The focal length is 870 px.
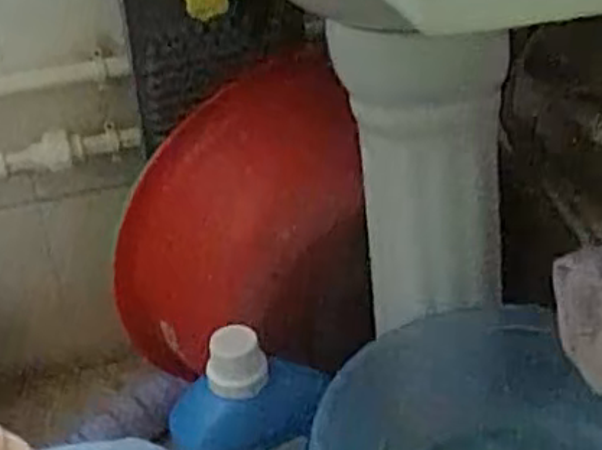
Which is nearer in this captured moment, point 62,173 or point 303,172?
point 303,172

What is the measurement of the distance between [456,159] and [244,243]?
255 mm

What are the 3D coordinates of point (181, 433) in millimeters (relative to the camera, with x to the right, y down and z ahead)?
(-123, 213, 899)

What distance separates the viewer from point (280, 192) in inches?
35.00

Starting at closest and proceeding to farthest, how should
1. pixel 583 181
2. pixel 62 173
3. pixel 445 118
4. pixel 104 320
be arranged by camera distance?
pixel 445 118
pixel 583 181
pixel 62 173
pixel 104 320

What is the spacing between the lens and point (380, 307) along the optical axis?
2.859 ft

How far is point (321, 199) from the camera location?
87.7cm

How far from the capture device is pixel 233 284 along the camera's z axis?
3.104 ft

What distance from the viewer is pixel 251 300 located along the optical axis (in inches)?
36.96

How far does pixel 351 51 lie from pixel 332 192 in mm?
182

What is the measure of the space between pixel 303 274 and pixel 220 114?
7.46 inches

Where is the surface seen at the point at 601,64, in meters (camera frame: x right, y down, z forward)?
(0.250, -0.135, 0.733)

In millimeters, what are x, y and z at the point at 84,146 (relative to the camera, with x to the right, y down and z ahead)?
(-259, -94, 1025)

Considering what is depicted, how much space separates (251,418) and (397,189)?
10.71 inches

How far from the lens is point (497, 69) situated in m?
0.757

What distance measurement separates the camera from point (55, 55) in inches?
38.83

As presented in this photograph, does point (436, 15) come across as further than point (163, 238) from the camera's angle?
No

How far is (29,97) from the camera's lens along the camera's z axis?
1.004m

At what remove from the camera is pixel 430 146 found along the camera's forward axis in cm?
78.7

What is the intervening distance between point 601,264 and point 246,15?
0.409 metres

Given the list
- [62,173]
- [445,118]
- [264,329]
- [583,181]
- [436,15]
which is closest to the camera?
[436,15]

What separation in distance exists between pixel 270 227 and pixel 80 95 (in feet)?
0.954

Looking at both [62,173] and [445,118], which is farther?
[62,173]
